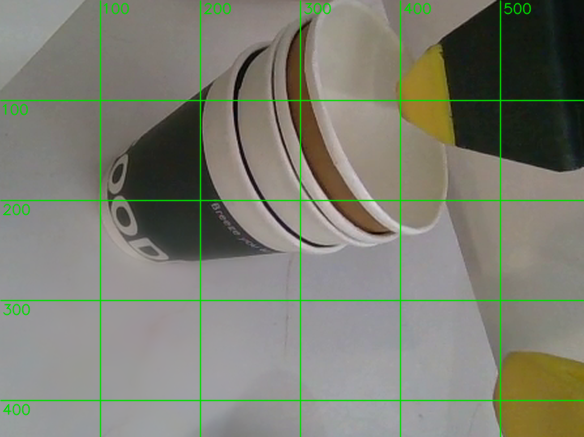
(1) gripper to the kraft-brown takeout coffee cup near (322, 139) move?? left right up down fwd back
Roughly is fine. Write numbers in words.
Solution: three centimetres to the right, two centimetres up and eight centimetres forward
